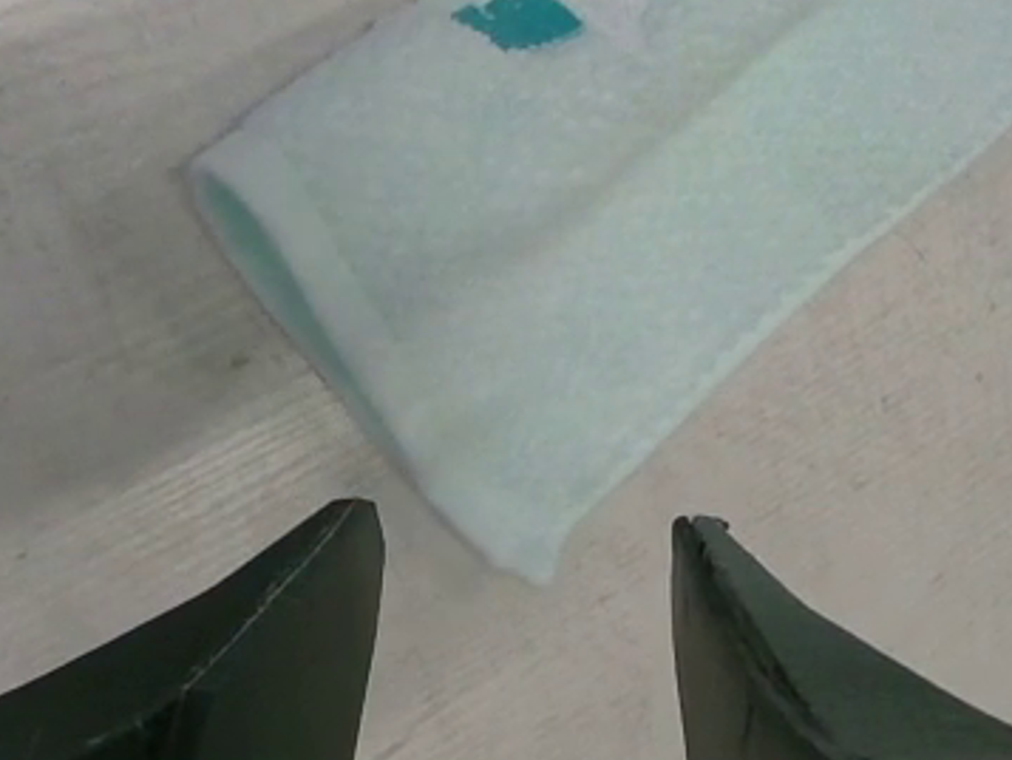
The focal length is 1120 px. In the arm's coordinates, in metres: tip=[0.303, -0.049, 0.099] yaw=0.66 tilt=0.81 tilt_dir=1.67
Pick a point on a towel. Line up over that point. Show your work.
Towel: at (537, 208)
Spot straight below the gripper: (326, 403)
Gap right in the image ≈ 0.048 m
Gap up in the image ≈ 0.037 m
Image right, in the arm's axes = (cos(yaw), sin(yaw)) = (cos(0.66), sin(0.66)) = (0.790, 0.613)
Image up, in the arm's axes = (-sin(yaw), cos(yaw)) = (-0.613, 0.790)
Move = gap right · image right + gap up · image up = 0.048 · (0.790, 0.613) + 0.037 · (-0.613, 0.790) = (0.015, 0.059) m
Goal = tip + move = (0.303, -0.049) + (0.015, 0.059) = (0.318, 0.010) m
Distance to move = √(0.015² + 0.059²) = 0.061 m
Lined up before the move (within 0.02 m)? 0.061 ≥ 0.02, so no
